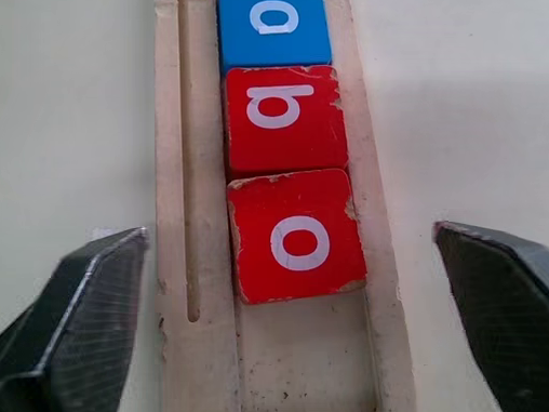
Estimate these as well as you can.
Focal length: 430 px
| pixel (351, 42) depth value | 131 millimeters |
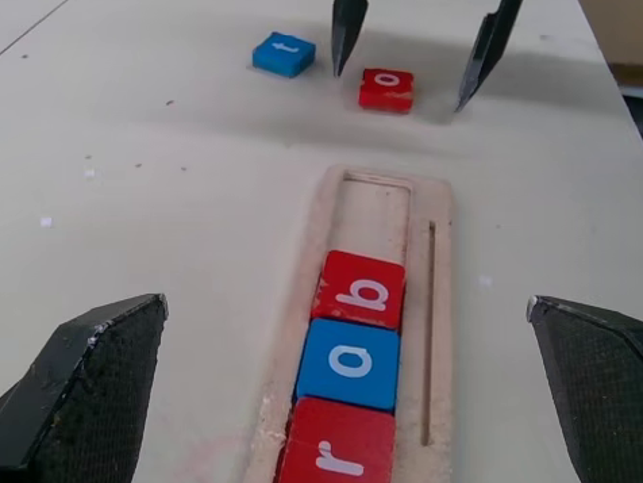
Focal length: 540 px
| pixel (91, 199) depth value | 230 millimeters |
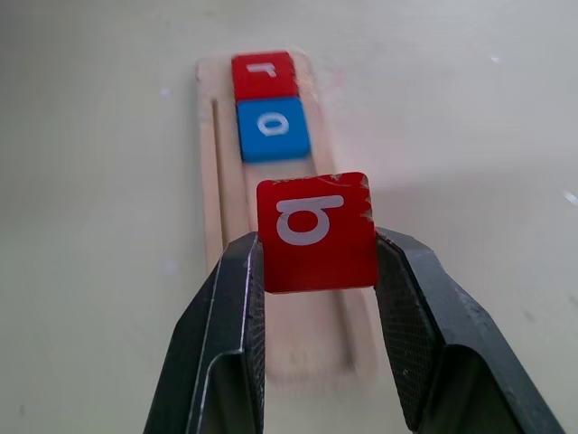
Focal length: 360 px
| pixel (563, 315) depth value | 143 millimeters |
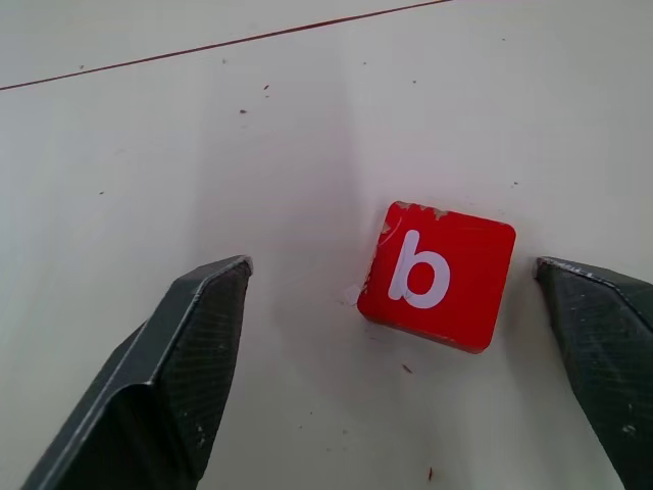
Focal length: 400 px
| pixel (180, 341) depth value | 65 millimeters |
